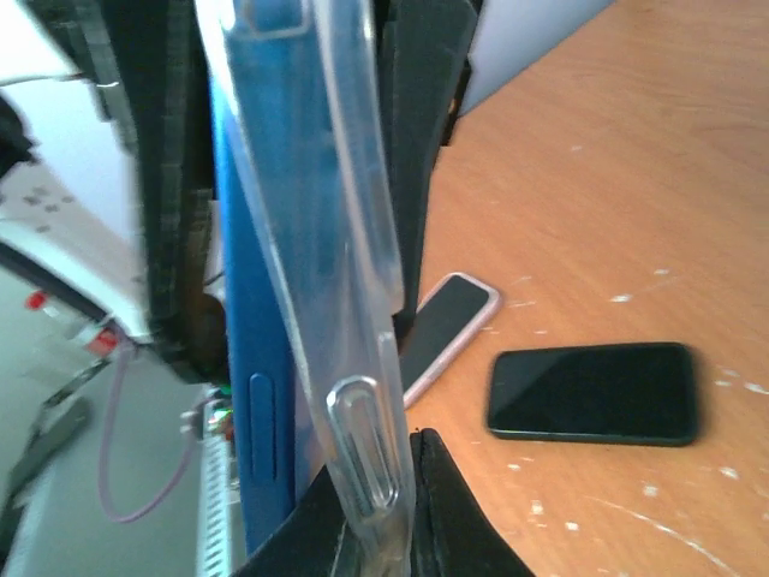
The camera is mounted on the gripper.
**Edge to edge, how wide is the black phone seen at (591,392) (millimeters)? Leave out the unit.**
75

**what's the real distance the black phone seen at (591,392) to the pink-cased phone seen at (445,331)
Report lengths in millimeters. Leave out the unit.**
150

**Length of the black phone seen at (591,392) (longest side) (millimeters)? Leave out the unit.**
151

